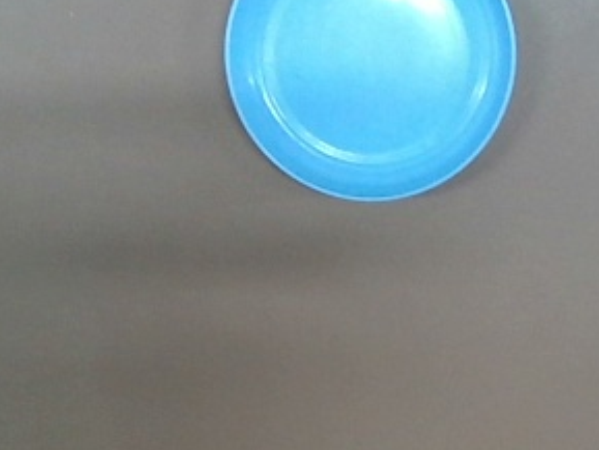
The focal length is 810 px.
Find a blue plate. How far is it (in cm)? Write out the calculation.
Position in the image: (372, 46)
Edge pixels: (226, 52), (515, 52)
Size in pixels = 515 - 226 = 289 px
True size ≈ 19.4 cm
Depth = focal length × true size / size in pixels = 810 × 19.4 / 289 = 54.4 cm
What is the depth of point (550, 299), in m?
0.593
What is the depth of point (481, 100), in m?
0.544
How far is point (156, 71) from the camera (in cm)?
57.1
